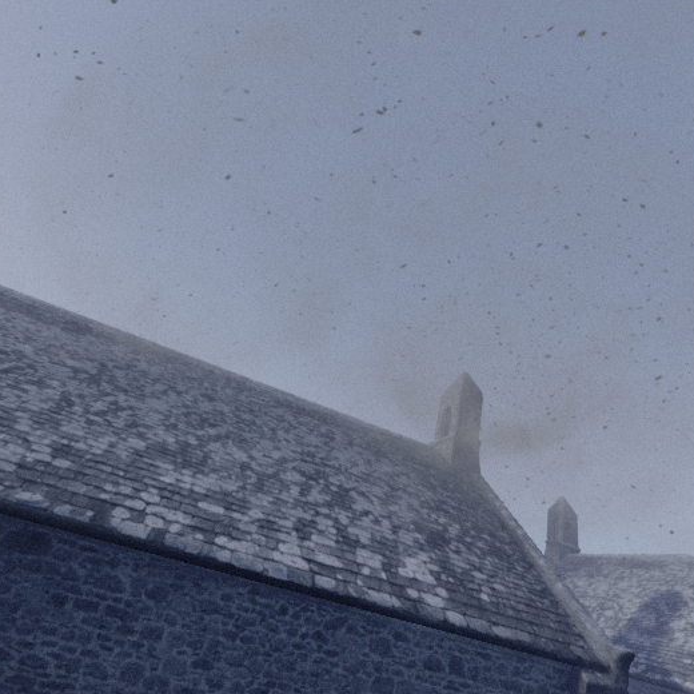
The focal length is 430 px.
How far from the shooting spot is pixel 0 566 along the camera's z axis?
663cm

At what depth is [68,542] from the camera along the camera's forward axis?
7.05 metres

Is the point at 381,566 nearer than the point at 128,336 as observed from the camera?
Yes

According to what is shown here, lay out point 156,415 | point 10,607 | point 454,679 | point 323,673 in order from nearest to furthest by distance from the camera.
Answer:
point 10,607 < point 323,673 < point 454,679 < point 156,415

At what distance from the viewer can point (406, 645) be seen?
8.21 metres

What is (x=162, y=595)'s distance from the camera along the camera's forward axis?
7180mm

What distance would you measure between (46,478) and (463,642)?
8.90 m

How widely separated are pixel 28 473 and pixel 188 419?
4.21 meters

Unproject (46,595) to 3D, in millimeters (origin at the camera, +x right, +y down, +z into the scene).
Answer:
(-4841, 4043, 6655)

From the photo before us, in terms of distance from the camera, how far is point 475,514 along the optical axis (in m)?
13.6

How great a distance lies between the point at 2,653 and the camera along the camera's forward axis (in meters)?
6.20

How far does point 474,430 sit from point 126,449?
531 inches

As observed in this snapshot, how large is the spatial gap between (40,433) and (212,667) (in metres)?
5.71

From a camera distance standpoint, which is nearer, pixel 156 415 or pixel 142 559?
pixel 142 559

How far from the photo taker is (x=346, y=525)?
10.2 metres

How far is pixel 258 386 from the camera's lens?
631 inches

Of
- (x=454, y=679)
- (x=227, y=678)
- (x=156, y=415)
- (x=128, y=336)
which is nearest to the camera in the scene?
(x=227, y=678)

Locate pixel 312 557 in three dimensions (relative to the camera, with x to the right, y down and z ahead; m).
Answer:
(-0.71, 4.45, 8.66)

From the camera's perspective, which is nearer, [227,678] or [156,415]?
[227,678]

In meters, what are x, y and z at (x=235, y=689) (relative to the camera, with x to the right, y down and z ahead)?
(-1.91, 5.92, 6.97)

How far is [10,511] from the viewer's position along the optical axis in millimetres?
6835

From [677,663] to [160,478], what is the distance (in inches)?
815

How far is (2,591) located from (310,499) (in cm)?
602
